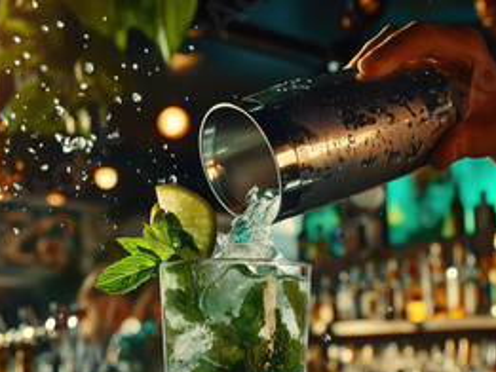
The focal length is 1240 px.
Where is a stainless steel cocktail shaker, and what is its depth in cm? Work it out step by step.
Position in the image: (325, 135)
Opposite edges: (204, 166), (458, 103)
Size in pixels = sqrt((458 - 204)**2 + (166 - 103)**2) = 262 px
Actual size ~ 16.2 cm
Distance from the camera = focal length * actual size / size in pixels = 1240 * 16.2 / 262 = 76.7 cm
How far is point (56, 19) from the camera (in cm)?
110.3
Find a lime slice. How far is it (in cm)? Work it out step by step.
Position in the image: (190, 215)
Opposite edges: (164, 185), (213, 247)
Size in pixels = sqrt((213 - 164)**2 + (247 - 185)**2) = 79 px
Actual size ~ 4.8 cm
Distance from the camera = focal length * actual size / size in pixels = 1240 * 4.8 / 79 = 75.3 cm
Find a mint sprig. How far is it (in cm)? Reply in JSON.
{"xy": [246, 352], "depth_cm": 69.0}
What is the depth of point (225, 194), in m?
0.808
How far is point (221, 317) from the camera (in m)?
0.694
